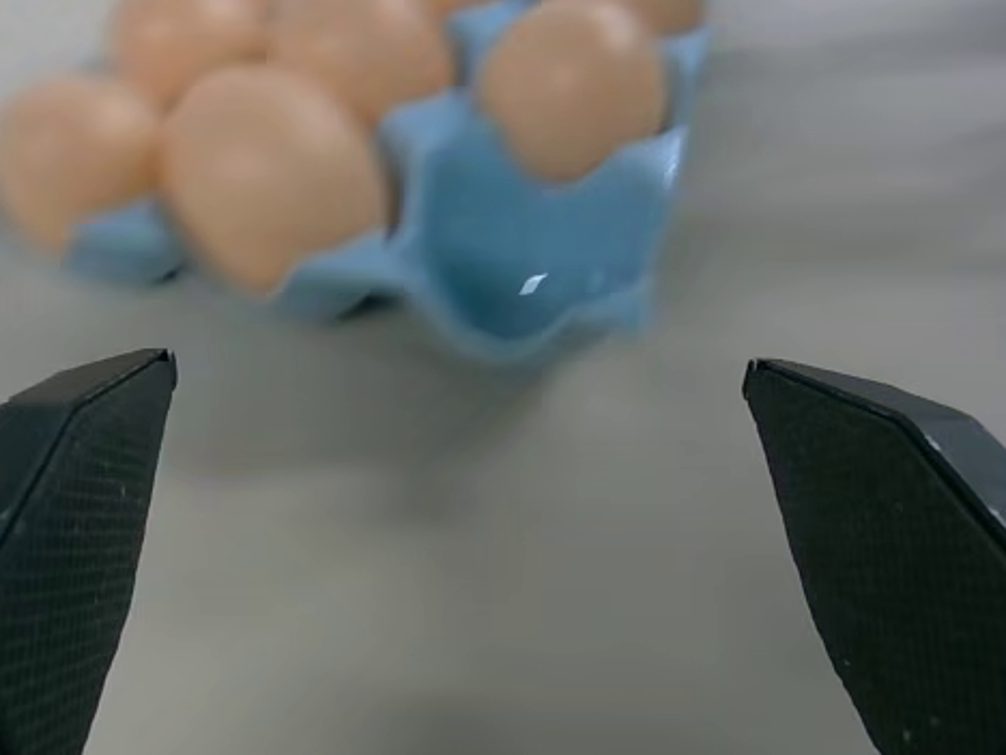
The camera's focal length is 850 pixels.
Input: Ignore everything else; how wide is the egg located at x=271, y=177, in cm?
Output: roughly 3.9 cm
